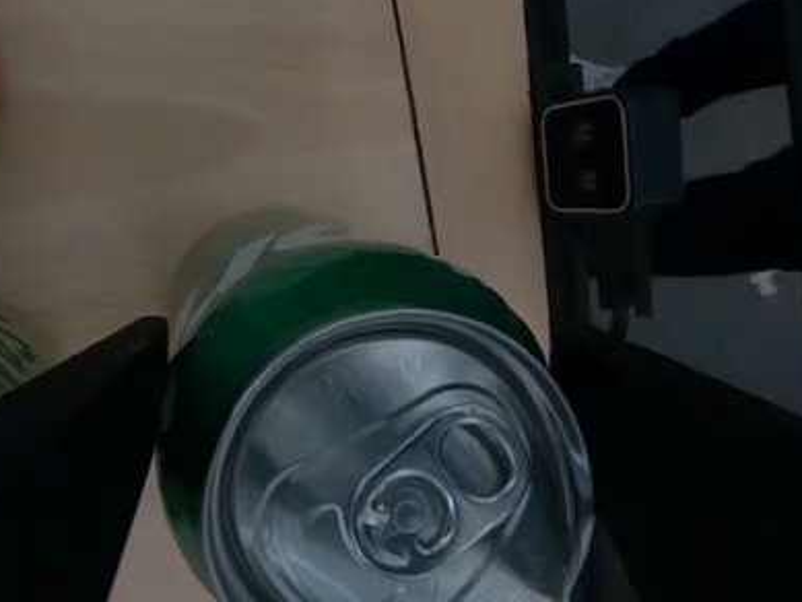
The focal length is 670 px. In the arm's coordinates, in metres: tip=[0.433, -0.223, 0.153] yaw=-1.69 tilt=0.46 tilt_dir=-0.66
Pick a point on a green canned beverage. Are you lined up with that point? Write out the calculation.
Green canned beverage: at (374, 458)
Going straight down, the gripper lands at: (364, 353)
Error right in the image ~ -0.006 m
Error up in the image ~ -0.012 m
Image right, in the arm's axes = (cos(yaw), sin(yaw)) = (cos(-1.69), sin(-1.69)) = (-0.119, -0.993)
Image up, in the arm's axes = (-sin(yaw), cos(yaw)) = (0.993, -0.119)
Move = error right * image right + error up * image up = -0.006 * (-0.119, -0.993) + (-0.012) * (0.993, -0.119) = (-0.011, 0.007) m
Goal = tip + move = (0.433, -0.223) + (-0.011, 0.007) = (0.422, -0.216) m
Length of the move = sqrt((-0.011)**2 + 0.007**2) = 0.013 m
Lined up (within 0.02 m)? 0.013 < 0.02, so yes
